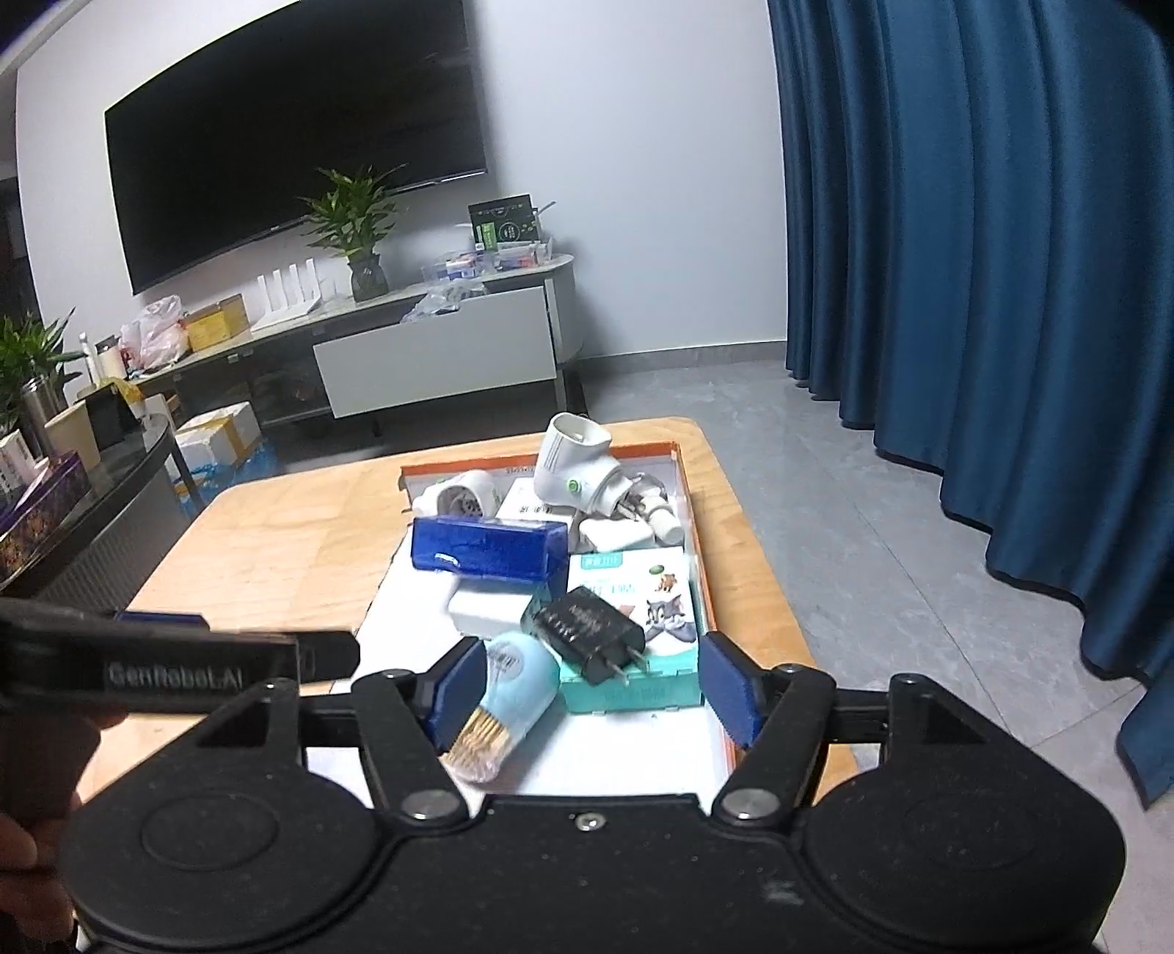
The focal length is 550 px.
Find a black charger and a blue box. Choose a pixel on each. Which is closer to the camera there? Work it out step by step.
Black charger: at (588, 632), depth ~ 24.4 cm
Blue box: at (489, 547), depth ~ 30.0 cm
Comparison: 24.4 < 30.0
Answer: black charger
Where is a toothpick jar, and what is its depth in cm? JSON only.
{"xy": [507, 698], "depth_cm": 22.8}
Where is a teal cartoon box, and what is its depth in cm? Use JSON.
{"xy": [639, 595], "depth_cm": 28.7}
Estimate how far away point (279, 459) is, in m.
1.385
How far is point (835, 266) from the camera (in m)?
1.195
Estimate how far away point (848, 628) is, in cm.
75.5
